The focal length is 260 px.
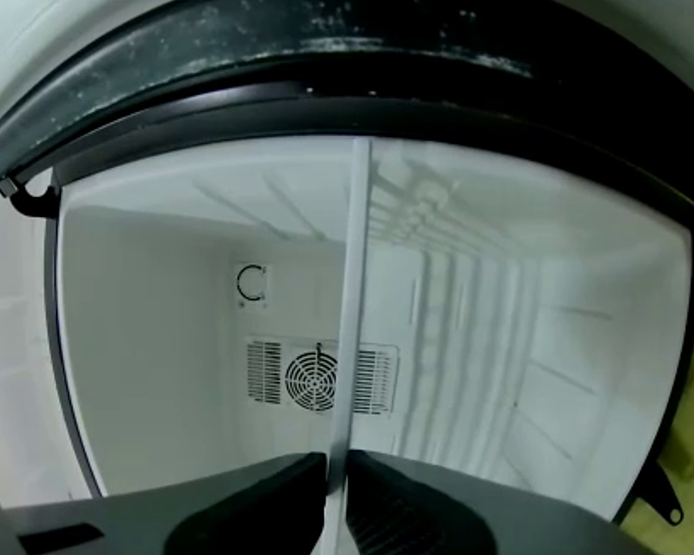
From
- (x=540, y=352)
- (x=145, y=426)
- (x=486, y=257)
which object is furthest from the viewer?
(x=486, y=257)

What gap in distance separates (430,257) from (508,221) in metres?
0.149

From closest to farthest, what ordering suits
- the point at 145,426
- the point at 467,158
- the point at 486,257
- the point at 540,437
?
the point at 467,158
the point at 145,426
the point at 540,437
the point at 486,257

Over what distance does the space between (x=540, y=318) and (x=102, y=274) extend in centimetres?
41.5

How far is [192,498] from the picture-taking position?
0.049m

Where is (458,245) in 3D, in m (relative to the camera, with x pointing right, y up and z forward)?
(0.107, 0.033, 0.239)

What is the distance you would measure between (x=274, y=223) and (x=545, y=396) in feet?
1.037

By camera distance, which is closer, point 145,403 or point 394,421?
point 145,403

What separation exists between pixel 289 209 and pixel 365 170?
0.254 feet

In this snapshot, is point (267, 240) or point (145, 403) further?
point (267, 240)

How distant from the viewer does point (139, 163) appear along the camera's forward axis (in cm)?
11.3

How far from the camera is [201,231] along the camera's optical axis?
0.222m

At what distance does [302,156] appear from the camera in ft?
0.359

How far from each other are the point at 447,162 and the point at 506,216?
8.1cm

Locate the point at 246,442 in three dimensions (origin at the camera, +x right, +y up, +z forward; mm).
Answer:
(-152, -245, 318)

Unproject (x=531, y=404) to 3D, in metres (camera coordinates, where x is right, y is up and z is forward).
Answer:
(0.209, -0.133, 0.227)

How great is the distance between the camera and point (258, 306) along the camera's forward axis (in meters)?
0.321

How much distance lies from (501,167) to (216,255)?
0.306 m

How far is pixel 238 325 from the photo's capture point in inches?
12.67

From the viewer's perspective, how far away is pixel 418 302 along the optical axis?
31.1cm

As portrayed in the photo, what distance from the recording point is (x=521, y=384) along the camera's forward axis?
0.256 m

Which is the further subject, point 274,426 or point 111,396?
point 274,426

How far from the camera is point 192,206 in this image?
0.160 meters
